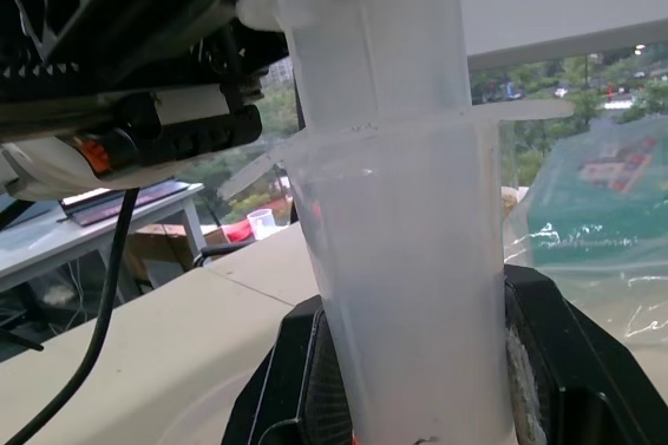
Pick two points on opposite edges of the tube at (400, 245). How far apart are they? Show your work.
Actual size ≈ 3.2 cm
Edges: (309, 255), (500, 236)
Apparent size = √((500 − 309)² + (255 − 236)²) = 192 px
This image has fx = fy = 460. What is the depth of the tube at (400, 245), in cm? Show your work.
Depth = focal length × actual size / apparent size = 460 × 3.2 / 192 = 7.7 cm
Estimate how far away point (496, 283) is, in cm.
7.7
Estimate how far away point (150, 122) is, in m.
0.103
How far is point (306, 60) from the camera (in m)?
0.073
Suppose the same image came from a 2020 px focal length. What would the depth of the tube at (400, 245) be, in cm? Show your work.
Depth = focal length × actual size / apparent size = 2020 × 3.2 / 192 = 33.7 cm
